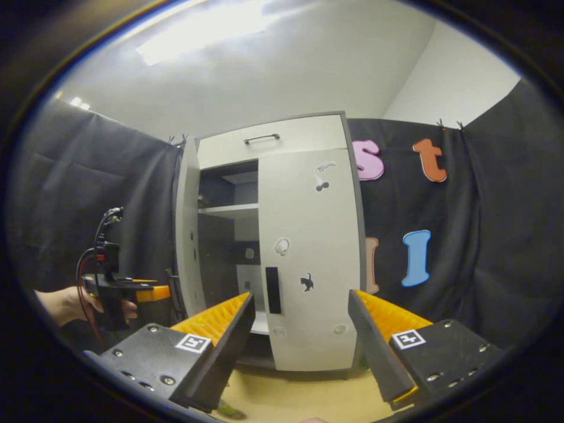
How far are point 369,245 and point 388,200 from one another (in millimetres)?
253

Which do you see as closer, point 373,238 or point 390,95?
point 373,238

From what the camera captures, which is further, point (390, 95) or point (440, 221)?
point (390, 95)

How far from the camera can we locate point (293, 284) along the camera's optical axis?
0.42 meters

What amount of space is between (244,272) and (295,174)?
0.56 m

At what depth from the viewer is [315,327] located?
39.2cm

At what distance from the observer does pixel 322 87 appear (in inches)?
66.01

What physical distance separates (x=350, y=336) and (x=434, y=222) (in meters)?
0.72

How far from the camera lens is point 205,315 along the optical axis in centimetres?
10.2

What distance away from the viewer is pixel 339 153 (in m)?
0.47

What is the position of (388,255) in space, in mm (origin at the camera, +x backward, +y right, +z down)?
(-730, 475, 227)

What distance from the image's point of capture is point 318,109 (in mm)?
2061

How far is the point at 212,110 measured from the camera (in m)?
1.87

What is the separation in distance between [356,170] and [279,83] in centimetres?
186.5

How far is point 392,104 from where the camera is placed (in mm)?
1750

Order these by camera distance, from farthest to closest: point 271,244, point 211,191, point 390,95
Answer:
point 390,95, point 211,191, point 271,244

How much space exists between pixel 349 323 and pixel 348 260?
0.637 feet

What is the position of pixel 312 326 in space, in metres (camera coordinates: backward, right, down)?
(-0.394, 0.072, 0.333)

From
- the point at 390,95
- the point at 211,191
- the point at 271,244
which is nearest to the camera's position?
the point at 271,244

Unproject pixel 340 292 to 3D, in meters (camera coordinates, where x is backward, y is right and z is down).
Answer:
(-0.399, 0.138, 0.223)

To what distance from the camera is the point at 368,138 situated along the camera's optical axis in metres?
0.83

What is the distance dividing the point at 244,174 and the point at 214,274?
44.1 cm

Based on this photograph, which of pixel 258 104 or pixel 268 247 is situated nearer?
pixel 268 247
